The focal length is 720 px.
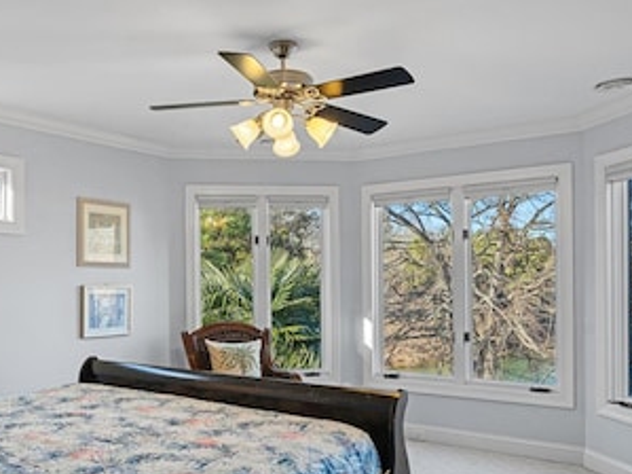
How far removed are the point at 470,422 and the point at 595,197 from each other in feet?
6.29

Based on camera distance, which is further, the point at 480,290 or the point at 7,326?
the point at 480,290

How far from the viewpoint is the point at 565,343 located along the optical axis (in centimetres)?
522

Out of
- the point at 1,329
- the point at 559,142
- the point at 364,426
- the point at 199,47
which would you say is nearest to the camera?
the point at 364,426

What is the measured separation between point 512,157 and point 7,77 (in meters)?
3.54

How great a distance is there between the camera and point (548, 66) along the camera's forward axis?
393 cm

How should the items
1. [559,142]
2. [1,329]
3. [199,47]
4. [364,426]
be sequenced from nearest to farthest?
1. [364,426]
2. [199,47]
3. [1,329]
4. [559,142]

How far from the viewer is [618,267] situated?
488cm

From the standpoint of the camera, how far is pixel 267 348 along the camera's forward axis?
17.8 ft

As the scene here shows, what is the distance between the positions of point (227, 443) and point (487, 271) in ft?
11.6

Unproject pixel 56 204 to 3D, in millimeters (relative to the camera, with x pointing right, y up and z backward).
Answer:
(-1804, 228, -4811)

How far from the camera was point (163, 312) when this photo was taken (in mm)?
5686

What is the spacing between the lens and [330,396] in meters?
2.96

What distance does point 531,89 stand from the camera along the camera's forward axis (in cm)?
440

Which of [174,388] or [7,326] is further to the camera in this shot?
[7,326]

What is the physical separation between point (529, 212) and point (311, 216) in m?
1.72

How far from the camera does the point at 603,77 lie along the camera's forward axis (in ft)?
13.7

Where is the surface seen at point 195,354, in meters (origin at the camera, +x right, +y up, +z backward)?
(-0.91, -0.88, -5.29)

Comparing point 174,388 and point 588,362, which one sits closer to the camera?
point 174,388

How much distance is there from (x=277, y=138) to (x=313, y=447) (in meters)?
1.36

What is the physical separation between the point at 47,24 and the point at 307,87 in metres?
1.16

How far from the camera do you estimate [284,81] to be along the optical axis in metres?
3.20

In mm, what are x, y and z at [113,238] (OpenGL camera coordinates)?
(-1528, -8, -5250)
